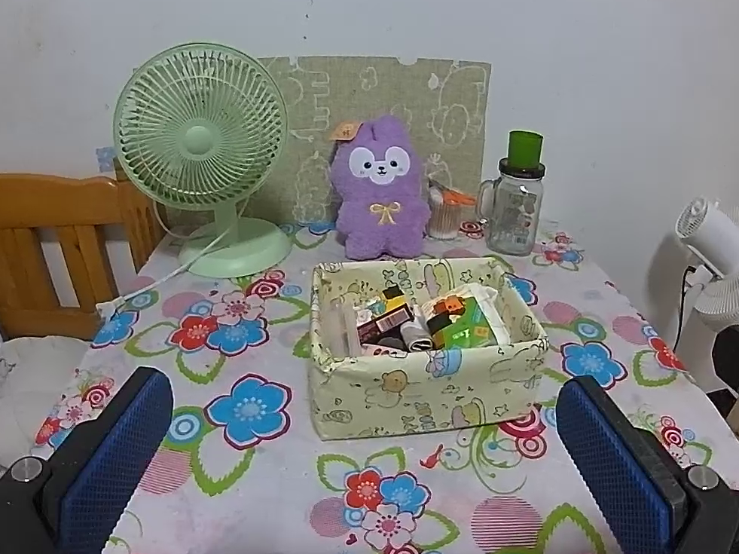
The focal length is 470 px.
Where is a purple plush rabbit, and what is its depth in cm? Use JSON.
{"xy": [380, 187], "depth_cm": 67.8}
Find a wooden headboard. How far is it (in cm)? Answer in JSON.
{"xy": [3, 232], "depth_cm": 74.5}
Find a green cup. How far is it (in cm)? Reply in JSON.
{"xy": [525, 149], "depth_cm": 64.9}
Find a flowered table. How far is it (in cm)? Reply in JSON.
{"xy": [282, 504], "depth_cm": 32.4}
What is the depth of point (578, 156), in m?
0.791
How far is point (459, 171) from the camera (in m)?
0.796
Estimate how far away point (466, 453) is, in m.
0.373
